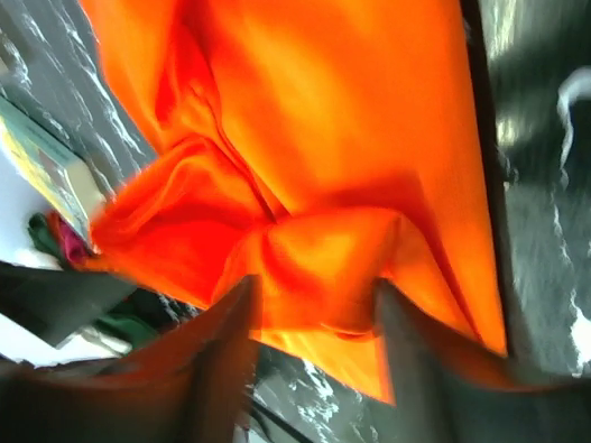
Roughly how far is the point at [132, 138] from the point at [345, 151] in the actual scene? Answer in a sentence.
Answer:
My estimate is 22.3cm.
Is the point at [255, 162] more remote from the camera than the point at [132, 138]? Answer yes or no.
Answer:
No.
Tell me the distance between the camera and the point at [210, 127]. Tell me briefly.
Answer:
Approximately 19.5cm.
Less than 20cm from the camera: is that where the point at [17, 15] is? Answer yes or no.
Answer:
No.
